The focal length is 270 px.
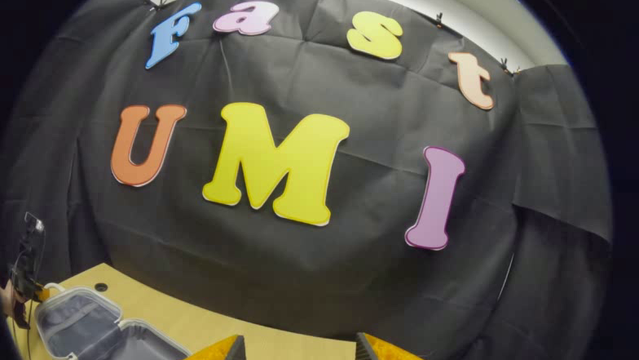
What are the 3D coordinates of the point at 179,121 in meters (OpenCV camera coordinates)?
(-0.451, -0.244, 0.754)

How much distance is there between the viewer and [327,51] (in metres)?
0.77

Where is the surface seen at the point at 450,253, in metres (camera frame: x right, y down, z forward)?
(0.423, 0.243, 0.719)

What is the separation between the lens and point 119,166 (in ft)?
2.40

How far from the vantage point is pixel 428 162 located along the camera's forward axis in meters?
0.71

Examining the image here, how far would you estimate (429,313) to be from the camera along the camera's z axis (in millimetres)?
700

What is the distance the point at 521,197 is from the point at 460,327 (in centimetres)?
62.2

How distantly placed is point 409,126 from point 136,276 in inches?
42.18

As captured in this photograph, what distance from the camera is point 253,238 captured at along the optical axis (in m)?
0.66

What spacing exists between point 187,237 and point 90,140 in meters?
0.69

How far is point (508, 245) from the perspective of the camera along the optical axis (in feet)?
2.56

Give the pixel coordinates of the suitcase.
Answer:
(59, 344)

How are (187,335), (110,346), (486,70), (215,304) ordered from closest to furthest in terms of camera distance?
(110,346), (187,335), (215,304), (486,70)

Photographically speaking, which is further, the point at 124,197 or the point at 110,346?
the point at 124,197

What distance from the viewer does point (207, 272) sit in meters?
0.66

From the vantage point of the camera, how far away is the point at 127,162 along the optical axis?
73.5 centimetres

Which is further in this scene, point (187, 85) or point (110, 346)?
point (187, 85)

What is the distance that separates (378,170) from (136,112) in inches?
34.43
